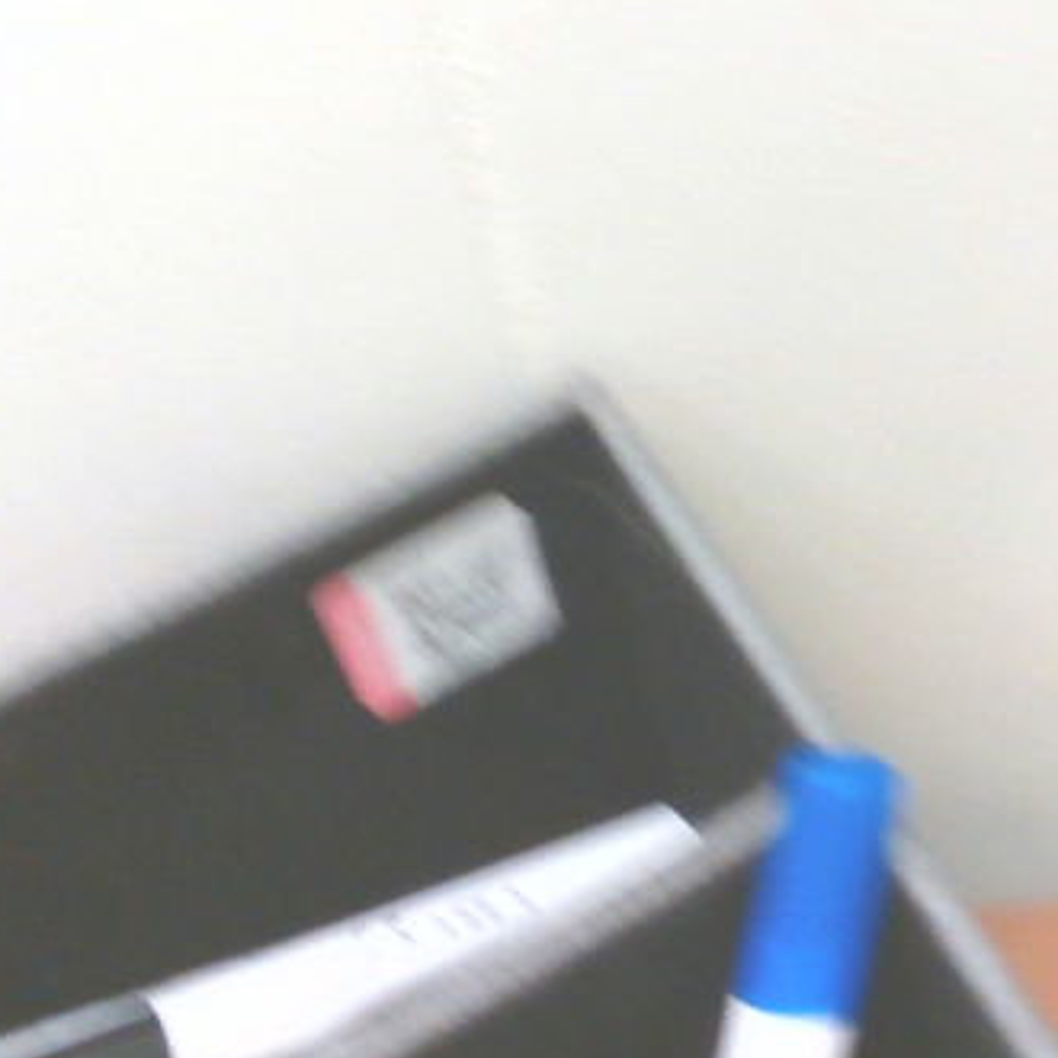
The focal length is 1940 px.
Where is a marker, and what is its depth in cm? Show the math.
Position in the image: (822, 886)
Edge pixels: (723, 1031), (849, 1057)
Apparent size = sqrt((849 - 723)^2 + (1057 - 1031)^2) = 129 px
Real size: about 1.8 cm
Depth = focal length * real size / apparent size = 1940 * 1.8 / 129 = 27.1 cm
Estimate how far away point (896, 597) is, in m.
0.347
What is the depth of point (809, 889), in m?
0.261
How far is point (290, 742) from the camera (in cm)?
30.7
